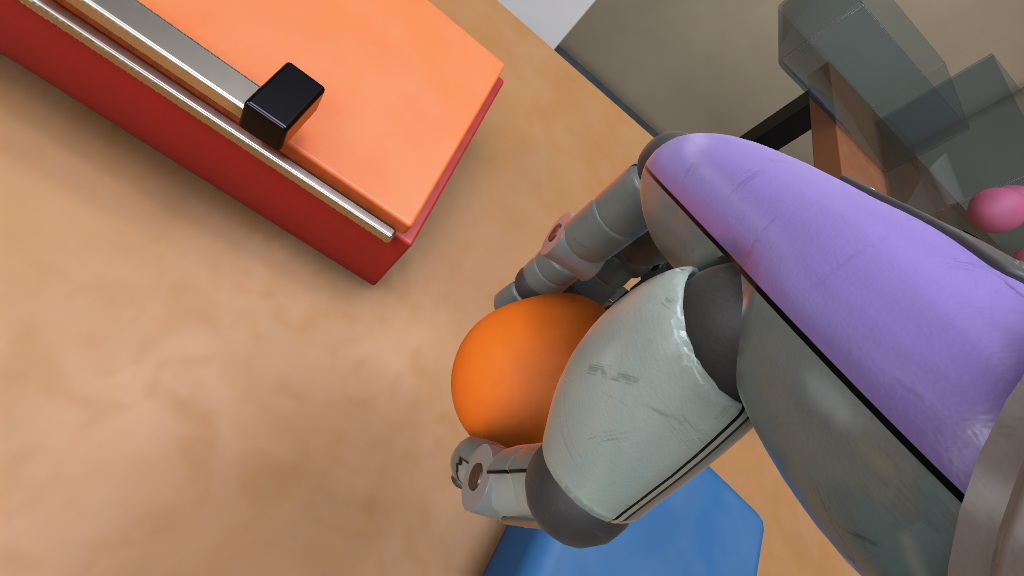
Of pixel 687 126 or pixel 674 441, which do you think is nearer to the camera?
pixel 674 441

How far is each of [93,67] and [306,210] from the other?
107 millimetres

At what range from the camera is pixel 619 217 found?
5.47 inches

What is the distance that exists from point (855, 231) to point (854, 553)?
3.8cm

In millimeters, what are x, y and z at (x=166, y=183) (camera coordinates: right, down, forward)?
(-174, -53, 272)

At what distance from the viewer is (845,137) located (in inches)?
41.38

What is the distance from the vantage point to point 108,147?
0.865 feet

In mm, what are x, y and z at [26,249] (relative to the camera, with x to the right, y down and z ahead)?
(-206, -16, 230)

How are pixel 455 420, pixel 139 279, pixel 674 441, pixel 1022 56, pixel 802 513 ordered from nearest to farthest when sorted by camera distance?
1. pixel 674 441
2. pixel 139 279
3. pixel 455 420
4. pixel 802 513
5. pixel 1022 56

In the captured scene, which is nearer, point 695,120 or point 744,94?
point 744,94

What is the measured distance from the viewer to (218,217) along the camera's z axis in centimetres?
28.0

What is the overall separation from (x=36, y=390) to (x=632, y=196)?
0.790 ft

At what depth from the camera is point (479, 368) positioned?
0.15 meters

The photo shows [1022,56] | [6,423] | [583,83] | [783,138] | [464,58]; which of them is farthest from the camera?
[1022,56]

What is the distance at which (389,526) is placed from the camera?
0.27 meters

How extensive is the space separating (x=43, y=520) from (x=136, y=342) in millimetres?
73

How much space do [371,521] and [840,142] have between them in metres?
1.10

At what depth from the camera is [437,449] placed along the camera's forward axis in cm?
29.7

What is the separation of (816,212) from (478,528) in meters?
0.27

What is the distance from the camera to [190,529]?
22.4 centimetres

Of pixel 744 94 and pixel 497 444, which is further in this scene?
pixel 744 94

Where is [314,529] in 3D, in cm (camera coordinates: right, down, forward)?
(-9.1, 11.1, 24.9)

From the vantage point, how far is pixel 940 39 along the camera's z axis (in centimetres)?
161.3
